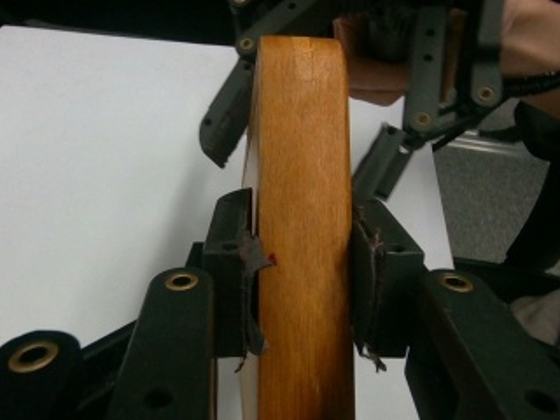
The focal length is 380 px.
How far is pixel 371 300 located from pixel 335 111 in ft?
0.15

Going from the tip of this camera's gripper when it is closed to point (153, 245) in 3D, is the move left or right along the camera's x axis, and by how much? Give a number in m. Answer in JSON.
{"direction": "left", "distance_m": 0.100}

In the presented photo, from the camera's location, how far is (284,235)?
0.08 meters

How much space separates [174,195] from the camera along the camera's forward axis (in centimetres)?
31.2

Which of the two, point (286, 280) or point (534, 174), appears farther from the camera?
point (534, 174)

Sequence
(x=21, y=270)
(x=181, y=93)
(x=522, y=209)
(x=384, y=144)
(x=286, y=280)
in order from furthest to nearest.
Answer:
1. (x=522, y=209)
2. (x=181, y=93)
3. (x=21, y=270)
4. (x=384, y=144)
5. (x=286, y=280)

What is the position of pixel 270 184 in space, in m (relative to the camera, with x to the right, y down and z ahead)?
(-0.002, -0.006, 0.087)

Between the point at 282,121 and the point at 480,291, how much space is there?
0.05 metres

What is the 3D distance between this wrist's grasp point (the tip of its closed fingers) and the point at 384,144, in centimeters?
5.9

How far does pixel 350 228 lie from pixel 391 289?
0.02 meters

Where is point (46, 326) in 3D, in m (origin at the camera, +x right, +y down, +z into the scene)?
(-0.154, 0.077, 0.241)

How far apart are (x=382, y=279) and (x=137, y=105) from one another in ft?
1.19

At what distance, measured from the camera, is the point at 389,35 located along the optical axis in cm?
19.0

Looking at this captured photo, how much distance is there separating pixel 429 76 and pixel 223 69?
319 mm

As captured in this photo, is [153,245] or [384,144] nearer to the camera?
[384,144]

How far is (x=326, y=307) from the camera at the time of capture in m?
0.08

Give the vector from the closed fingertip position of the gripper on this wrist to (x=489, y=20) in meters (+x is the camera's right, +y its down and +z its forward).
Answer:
(0.075, -0.079, 0.033)

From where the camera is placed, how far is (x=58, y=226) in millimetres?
286

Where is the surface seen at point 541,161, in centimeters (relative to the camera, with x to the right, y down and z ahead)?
(83.2, -15.3, 124.6)

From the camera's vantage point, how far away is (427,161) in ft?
1.16

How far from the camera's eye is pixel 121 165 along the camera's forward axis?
0.33m

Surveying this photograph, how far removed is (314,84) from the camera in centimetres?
9.3

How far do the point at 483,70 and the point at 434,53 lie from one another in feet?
0.06

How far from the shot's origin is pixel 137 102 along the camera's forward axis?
1.239ft

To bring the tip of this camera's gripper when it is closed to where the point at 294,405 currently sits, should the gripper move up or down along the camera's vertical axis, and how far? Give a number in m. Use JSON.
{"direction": "down", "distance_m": 0.033}

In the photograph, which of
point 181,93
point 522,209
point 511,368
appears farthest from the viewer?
point 522,209

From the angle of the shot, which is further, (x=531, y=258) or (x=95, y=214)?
(x=531, y=258)
